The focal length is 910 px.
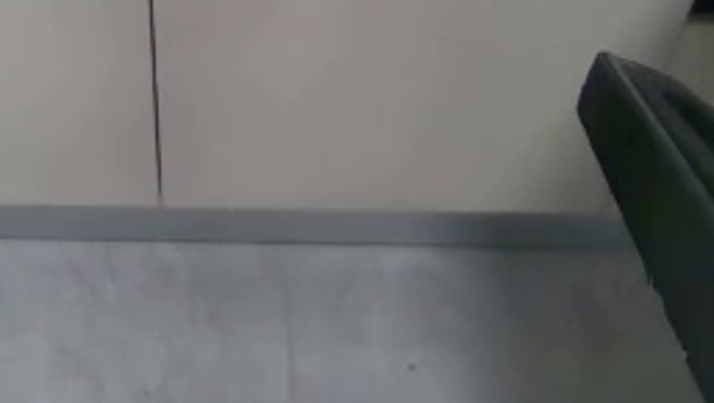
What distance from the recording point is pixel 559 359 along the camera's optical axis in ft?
3.094

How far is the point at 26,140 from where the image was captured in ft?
2.509

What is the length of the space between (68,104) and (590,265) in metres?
0.575

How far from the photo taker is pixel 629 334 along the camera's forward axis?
3.187ft

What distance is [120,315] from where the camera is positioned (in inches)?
35.46

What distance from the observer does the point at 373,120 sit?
2.619 feet

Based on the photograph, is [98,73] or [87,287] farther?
[87,287]

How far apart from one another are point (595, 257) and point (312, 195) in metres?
0.336

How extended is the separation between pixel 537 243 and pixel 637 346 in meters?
0.139

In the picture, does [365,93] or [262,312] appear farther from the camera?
[262,312]

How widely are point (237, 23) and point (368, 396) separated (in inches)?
15.24

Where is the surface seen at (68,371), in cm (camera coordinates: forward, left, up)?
(85.6, 28.0, -16.5)

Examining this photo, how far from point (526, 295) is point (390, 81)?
32.2 cm

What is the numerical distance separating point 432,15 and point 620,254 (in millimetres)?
422

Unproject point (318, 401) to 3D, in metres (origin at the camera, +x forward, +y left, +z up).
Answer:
(0.879, 0.041, -0.188)

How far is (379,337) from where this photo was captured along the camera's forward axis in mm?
929

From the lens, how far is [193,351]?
35.03 inches

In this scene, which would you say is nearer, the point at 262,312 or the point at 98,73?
the point at 98,73

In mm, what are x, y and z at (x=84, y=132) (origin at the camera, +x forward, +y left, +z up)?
(766, 238, 60)

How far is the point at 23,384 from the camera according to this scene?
0.841 metres

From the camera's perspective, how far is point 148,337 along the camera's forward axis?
890 millimetres
